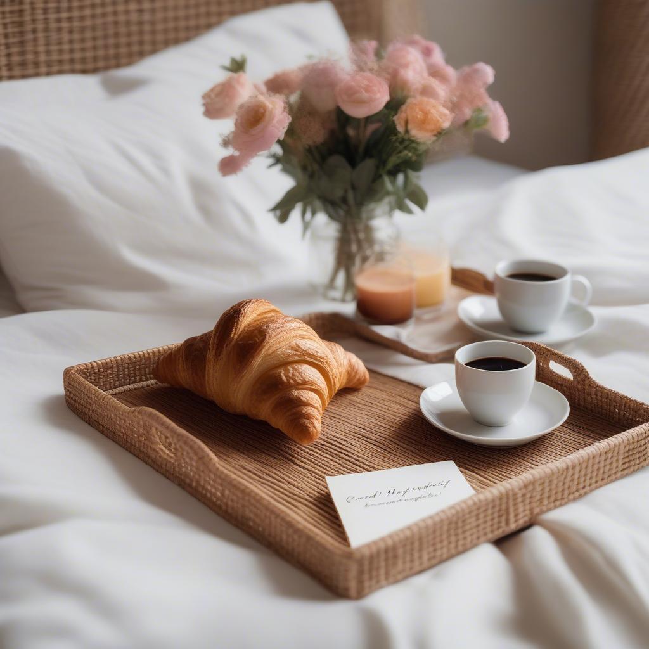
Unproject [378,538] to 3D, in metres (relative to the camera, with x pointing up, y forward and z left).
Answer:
(-0.17, 0.67, -0.04)

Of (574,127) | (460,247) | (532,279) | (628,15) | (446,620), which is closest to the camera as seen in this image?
(446,620)

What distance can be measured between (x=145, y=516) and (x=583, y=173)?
1.19m

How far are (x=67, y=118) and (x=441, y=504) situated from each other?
0.93m

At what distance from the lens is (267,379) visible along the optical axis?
876 millimetres

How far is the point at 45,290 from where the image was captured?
1264 mm

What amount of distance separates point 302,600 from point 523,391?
0.34 meters

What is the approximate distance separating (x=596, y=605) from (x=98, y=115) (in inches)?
43.1

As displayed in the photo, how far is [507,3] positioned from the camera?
2.38m

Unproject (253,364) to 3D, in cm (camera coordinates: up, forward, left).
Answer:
(-4, 88, 7)

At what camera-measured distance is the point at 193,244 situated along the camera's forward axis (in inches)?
52.7

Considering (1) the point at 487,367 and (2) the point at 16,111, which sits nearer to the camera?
(1) the point at 487,367

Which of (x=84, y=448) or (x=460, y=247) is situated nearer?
(x=84, y=448)

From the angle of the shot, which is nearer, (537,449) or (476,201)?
(537,449)

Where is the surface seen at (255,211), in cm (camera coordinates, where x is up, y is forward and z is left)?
(19, 142, 12)

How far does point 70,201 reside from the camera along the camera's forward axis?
1.26m

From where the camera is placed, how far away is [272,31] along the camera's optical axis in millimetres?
1676

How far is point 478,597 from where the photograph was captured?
0.66 meters

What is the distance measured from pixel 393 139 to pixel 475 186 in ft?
2.57

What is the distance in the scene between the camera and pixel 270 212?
143 cm

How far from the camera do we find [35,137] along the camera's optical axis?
1274 millimetres

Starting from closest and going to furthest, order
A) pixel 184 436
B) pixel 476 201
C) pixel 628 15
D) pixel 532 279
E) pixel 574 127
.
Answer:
pixel 184 436
pixel 532 279
pixel 476 201
pixel 628 15
pixel 574 127

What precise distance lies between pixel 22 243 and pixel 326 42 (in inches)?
31.2
